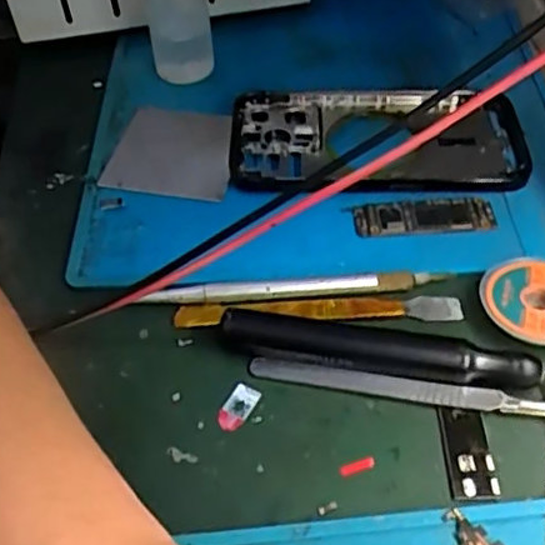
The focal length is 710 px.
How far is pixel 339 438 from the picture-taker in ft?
0.89

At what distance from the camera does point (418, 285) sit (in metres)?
0.31

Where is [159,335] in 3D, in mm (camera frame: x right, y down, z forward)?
(-48, 27, 303)

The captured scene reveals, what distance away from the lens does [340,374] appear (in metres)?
0.28

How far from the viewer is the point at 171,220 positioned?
1.132ft

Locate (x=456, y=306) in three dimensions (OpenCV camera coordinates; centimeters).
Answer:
(7.8, 1.5, 30.6)

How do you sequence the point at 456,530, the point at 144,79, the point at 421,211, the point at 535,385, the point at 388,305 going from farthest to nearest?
the point at 144,79 → the point at 421,211 → the point at 388,305 → the point at 535,385 → the point at 456,530

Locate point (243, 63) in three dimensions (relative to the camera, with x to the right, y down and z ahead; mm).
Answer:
(-18, -127, 427)

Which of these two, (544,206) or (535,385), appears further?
(544,206)

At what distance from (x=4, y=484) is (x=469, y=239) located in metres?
0.23

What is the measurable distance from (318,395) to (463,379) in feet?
0.18

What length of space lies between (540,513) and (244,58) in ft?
0.98

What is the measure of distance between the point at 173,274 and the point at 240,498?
8.7 cm

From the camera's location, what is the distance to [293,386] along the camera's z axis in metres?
0.28

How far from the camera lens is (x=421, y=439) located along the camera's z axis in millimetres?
268

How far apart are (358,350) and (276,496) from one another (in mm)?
65

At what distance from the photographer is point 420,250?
0.32 metres

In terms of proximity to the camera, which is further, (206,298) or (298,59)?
(298,59)

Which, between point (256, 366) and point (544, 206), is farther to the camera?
point (544, 206)

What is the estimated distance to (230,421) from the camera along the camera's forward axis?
277mm

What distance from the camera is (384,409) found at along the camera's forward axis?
10.95 inches

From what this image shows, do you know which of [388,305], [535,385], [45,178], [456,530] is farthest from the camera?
[45,178]

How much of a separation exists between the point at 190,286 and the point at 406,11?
249 mm
